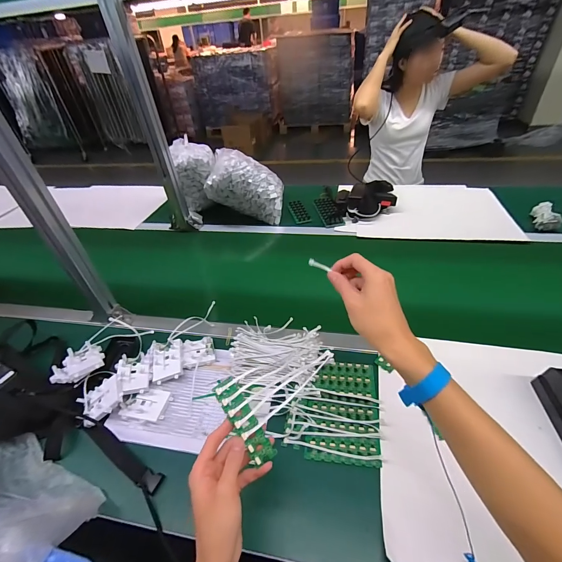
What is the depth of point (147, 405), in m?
0.578
